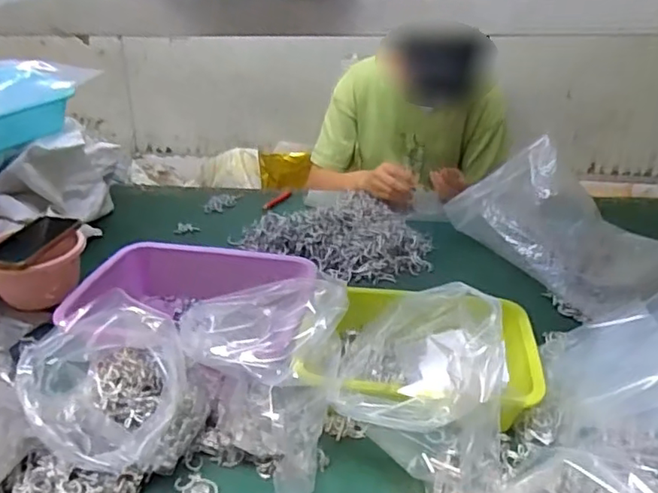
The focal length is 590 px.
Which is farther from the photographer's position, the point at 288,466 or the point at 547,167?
the point at 547,167

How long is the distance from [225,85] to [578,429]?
1.704 m

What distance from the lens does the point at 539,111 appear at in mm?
1988

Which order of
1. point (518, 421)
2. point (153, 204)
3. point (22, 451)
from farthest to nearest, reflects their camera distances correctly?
point (153, 204), point (518, 421), point (22, 451)

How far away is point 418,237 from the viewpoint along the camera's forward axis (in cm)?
101.2

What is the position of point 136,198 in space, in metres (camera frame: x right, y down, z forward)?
(-0.393, -0.099, 1.183)

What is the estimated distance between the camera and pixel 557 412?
0.650m

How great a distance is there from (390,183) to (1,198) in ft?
2.192

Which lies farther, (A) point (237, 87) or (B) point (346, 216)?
(A) point (237, 87)

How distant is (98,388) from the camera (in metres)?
0.563

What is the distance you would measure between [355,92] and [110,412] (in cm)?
93.8

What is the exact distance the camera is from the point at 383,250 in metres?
0.973

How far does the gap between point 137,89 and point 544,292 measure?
1.674 m

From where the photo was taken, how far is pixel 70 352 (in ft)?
1.768

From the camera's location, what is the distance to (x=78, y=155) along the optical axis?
3.375 feet

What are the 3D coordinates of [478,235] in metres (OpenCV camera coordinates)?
(0.250, -0.018, 0.989)

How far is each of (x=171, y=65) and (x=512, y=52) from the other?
1.133 m

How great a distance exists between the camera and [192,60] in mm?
1999

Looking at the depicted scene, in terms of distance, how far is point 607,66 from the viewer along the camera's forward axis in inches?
74.93

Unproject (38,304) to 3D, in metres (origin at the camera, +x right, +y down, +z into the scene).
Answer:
(-0.424, 0.085, 0.843)

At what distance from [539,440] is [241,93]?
1.666m

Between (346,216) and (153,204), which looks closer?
(346,216)

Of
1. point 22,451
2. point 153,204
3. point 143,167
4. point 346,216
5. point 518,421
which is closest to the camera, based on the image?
point 22,451
